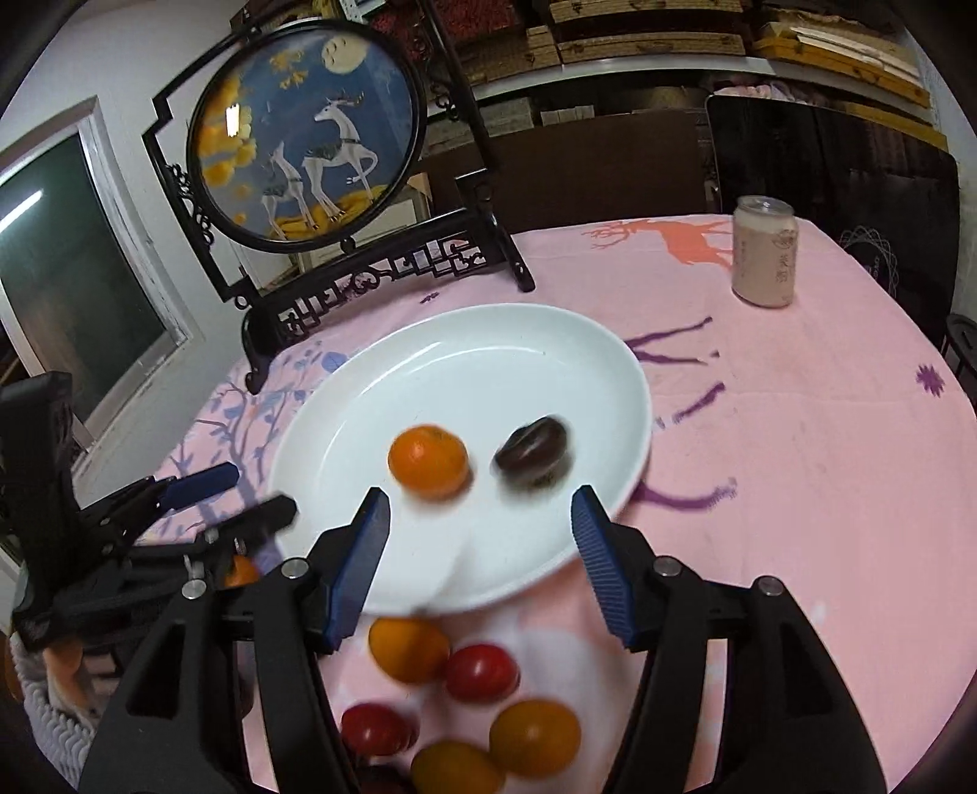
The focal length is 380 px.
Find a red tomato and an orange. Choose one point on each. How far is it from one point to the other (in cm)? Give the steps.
Red tomato: pixel (480, 673), depth ~ 12.3 cm
Orange: pixel (425, 458), depth ~ 20.1 cm
Offset in the image plane ~ 8.5 cm
Depth offset = 20.1 - 12.3 = 7.8 cm
Straight-line distance = sqrt(offset in the image plane**2 + depth offset**2) = sqrt(8.5**2 + 7.8**2) = 11.5 cm
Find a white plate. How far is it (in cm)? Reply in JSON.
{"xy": [480, 373], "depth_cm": 29.8}
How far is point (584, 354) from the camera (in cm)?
26.1
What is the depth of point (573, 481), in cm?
20.0
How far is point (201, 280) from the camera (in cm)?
102.1
